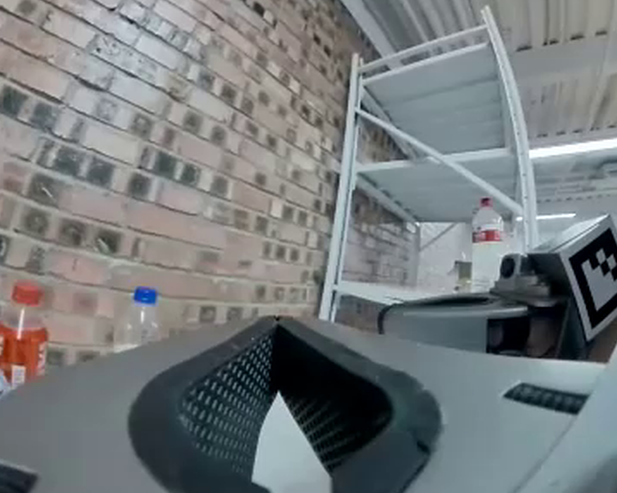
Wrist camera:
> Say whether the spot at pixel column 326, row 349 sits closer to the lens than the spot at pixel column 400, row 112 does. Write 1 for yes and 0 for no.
1
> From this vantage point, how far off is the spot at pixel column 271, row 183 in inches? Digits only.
28.7
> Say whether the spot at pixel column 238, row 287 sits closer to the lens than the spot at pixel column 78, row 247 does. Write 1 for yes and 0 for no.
0
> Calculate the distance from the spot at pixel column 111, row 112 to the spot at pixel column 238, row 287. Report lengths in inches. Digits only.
20.1
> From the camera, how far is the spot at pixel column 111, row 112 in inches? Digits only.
14.8
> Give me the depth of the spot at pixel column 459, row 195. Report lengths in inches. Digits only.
41.5
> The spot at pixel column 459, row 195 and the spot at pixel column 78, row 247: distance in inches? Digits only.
50.7
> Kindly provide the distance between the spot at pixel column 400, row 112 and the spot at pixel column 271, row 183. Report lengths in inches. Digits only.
35.1
